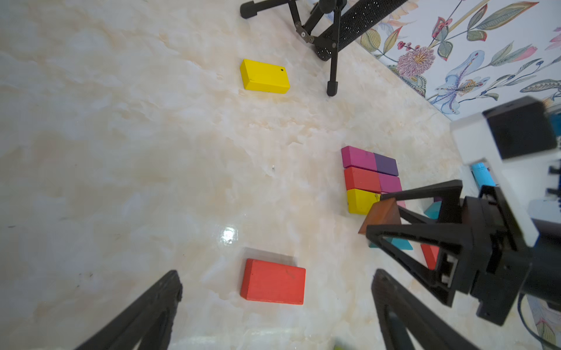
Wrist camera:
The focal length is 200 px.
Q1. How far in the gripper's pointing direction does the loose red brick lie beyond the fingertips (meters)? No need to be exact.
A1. 0.05 meters

